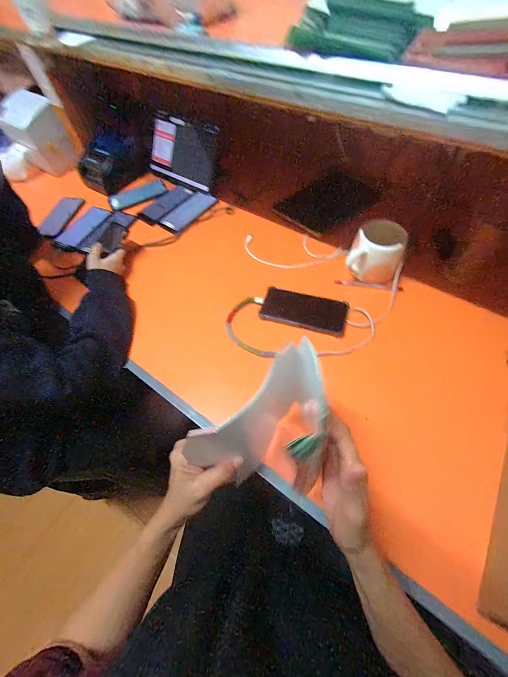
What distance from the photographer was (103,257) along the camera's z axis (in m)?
0.629

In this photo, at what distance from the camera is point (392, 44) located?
0.352 m

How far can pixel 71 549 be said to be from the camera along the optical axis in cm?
44.0

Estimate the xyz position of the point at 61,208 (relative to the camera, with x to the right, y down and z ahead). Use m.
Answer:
(-0.535, -0.362, 0.781)

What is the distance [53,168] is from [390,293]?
1.072 meters

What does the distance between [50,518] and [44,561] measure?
57 millimetres

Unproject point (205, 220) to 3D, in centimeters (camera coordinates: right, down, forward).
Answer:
(-12.9, -31.2, 74.0)

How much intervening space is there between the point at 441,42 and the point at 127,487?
30.56 inches

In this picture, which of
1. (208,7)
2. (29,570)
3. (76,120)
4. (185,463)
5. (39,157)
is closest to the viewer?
(185,463)

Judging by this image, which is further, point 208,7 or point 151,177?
point 151,177

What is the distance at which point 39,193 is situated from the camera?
92.6 cm

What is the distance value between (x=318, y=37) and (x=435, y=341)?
0.477m

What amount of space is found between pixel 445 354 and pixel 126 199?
89.1 centimetres

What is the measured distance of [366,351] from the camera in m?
0.522

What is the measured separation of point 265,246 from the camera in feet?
2.218

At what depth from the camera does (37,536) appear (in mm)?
415

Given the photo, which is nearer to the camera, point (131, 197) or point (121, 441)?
point (121, 441)

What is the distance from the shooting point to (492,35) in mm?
315

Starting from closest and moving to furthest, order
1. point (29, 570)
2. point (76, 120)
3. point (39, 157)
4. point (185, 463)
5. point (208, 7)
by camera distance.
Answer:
point (185, 463)
point (29, 570)
point (208, 7)
point (76, 120)
point (39, 157)

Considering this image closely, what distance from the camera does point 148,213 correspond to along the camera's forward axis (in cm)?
75.3

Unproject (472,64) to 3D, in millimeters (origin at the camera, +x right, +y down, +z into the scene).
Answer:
(257, -323, 331)

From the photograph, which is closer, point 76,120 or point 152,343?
point 152,343

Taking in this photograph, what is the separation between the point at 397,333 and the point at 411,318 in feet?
0.136
